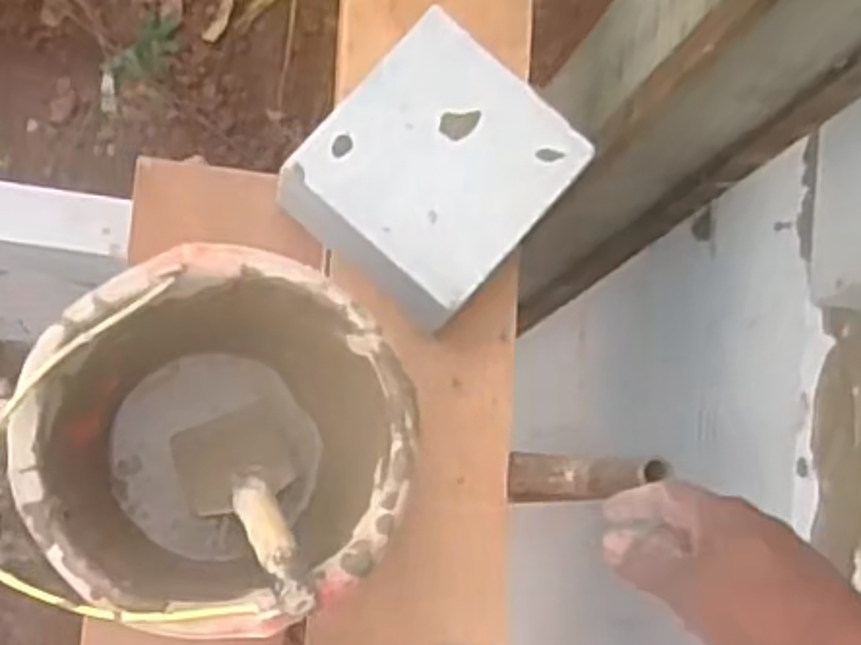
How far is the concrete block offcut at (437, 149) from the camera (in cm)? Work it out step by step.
Opposite edges: (515, 73), (346, 262)
Real size ≈ 22.6 cm
Size in pixels = √((515 - 346)² + (262 - 73)²) = 254 px
Focal length ≈ 1090 px
Distance from the camera = focal length · real size / size in pixels = 1090 · 22.6 / 254 = 97.0 cm
